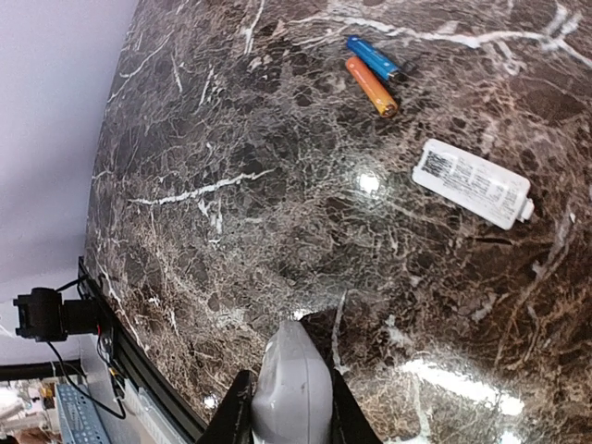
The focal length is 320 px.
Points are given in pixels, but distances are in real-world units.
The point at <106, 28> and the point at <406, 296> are 78.6 centimetres apart.
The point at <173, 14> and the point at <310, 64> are 32.2 centimetres apart.
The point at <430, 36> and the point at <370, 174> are 8.8 centimetres apart.
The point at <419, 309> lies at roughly 14.4 centimetres from the camera.
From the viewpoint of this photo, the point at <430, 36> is 14.2 centimetres away.
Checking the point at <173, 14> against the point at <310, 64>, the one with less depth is the point at <310, 64>.
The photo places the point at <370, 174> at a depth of 16.7 centimetres.
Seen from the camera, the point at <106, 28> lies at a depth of 55.0 centimetres.
